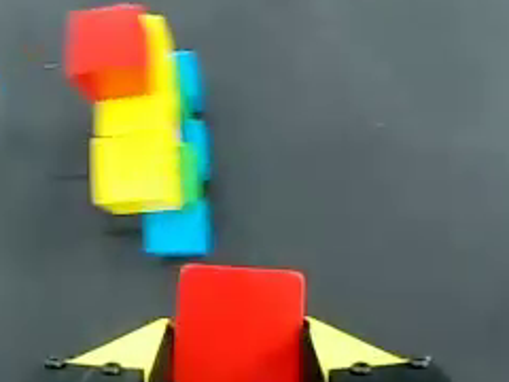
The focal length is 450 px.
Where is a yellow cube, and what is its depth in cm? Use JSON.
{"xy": [136, 168], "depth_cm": 19.2}
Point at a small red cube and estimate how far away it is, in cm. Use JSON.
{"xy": [240, 315], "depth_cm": 10.2}
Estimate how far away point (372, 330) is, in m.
0.25
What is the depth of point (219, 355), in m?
0.10
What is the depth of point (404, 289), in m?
0.26
